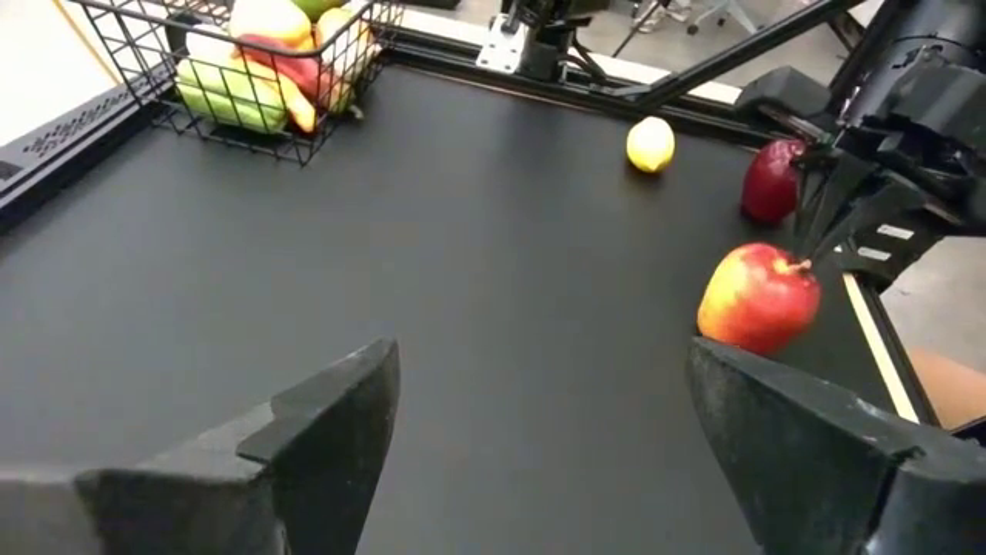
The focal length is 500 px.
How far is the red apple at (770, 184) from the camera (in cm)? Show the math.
True size ~ 8.3 cm
Edge pixels: (765, 223), (777, 140)
Size in pixels = sqrt((777 - 765)**2 + (223 - 140)**2) = 84 px
Distance from the camera = focal length * true size / size in pixels = 500 * 8.3 / 84 = 49.4 cm
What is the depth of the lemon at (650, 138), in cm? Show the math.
True size ~ 6.1 cm
Edge pixels: (650, 117), (650, 171)
Size in pixels = 171 - 117 = 54 px
Distance from the camera = focal length * true size / size in pixels = 500 * 6.1 / 54 = 56.5 cm
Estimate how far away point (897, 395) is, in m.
0.40
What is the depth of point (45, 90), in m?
1.04
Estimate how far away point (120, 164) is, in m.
0.44
